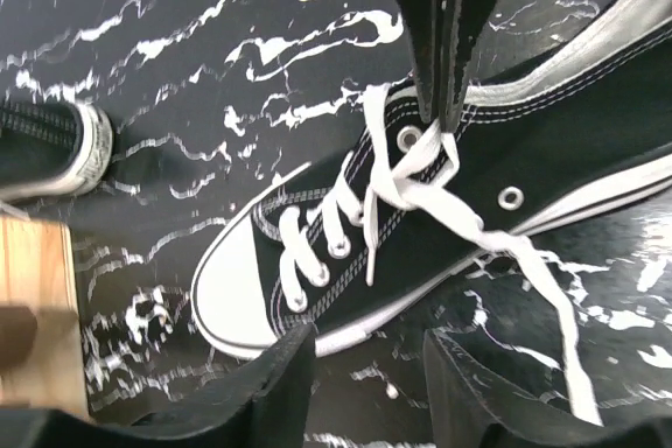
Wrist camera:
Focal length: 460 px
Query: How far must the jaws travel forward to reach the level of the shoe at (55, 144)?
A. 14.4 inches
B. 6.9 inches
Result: B
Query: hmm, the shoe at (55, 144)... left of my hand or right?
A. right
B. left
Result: B
